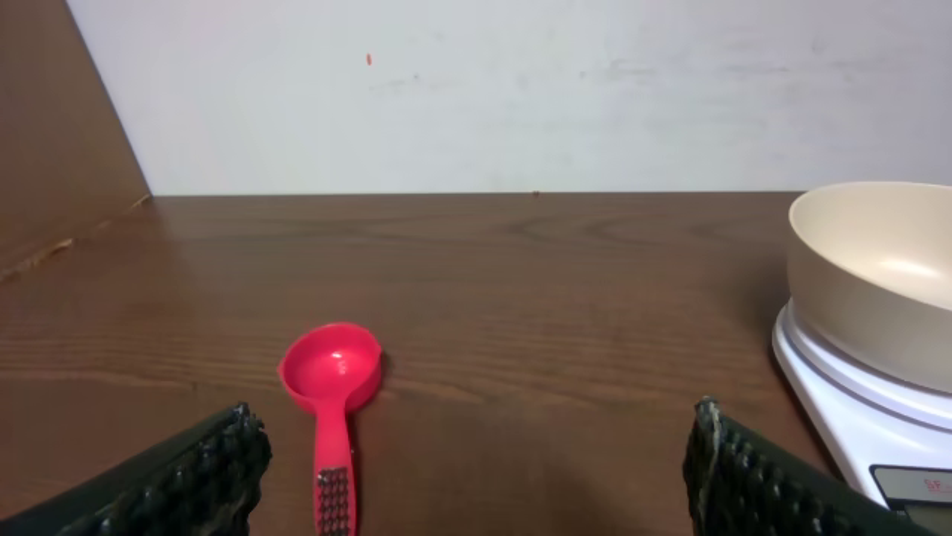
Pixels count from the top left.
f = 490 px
1. What lateral offset separates the bowl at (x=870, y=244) from the gripper's fingertips? (in cm)
It comes to 28.3 cm right.
2. Is the gripper to the left of the scoop at (x=329, y=369) in the image?
No.
3. How far is the scale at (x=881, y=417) from the end of the gripper fingers? (in cm)
That's about 28.4 cm.
4. Moving forward 19 cm along where it's aimed, does the hand stay short of the bowl?
Yes.
